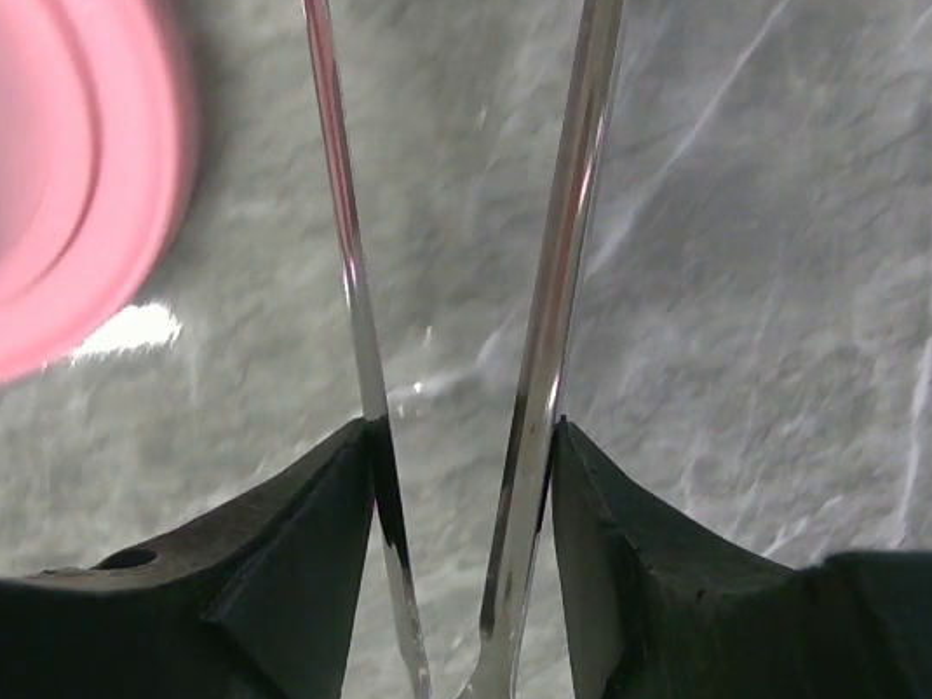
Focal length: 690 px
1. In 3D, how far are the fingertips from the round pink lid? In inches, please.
That's about 4 in.
